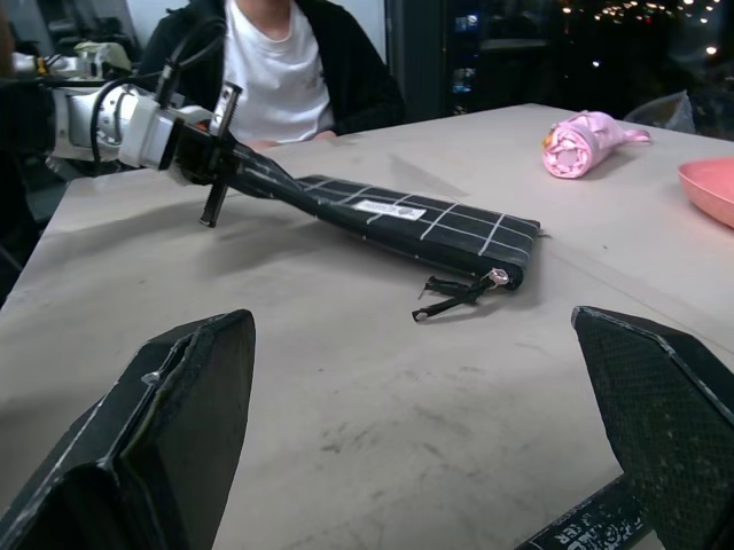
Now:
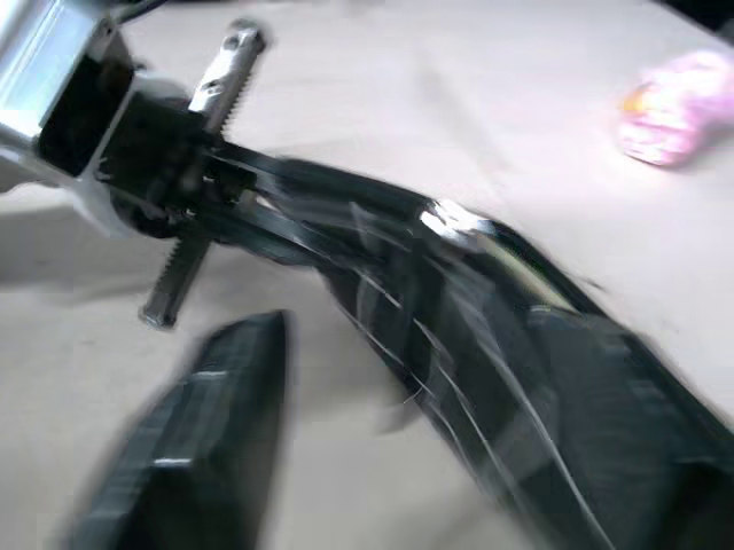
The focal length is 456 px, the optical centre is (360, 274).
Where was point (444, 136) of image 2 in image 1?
[412, 188]
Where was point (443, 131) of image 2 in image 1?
[410, 186]
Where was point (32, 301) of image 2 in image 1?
[140, 303]
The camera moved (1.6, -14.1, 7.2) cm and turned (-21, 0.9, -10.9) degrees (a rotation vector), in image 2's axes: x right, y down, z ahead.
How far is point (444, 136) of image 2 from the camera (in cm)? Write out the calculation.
Same point in image 1: (412, 188)
Lens distortion: small
With the camera's turn undone = (412, 188) rotated by (21, -0.9, 10.9) degrees = (447, 8)
Parallax in y = 8 - 136 = -128 px
Pixels from centre = 8 - 274 = -266 px
Depth = (focal length * move down - pixels from centre * move ahead) / parallax = (456 * (-14.1) - (-266) * 7.2) / (-128) = (-6429.6 - (-1915.2)) / (-128) = -4514.4 / (-128) = 35.3 cm
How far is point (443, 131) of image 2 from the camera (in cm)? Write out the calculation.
Same point in image 1: (410, 186)
Lens distortion: small
With the camera's turn undone = (410, 186) rotated by (21, -0.9, 10.9) degrees = (445, 5)
Parallax in y = 5 - 131 = -126 px
Pixels from centre = 5 - 274 = -269 px
Depth = (focal length * move down - pixels from centre * move ahead) / parallax = (456 * (-14.1) - (-269) * 7.2) / (-126) = (-6429.6 - (-1936.8)) / (-126) = -4492.8 / (-126) = 35.7 cm
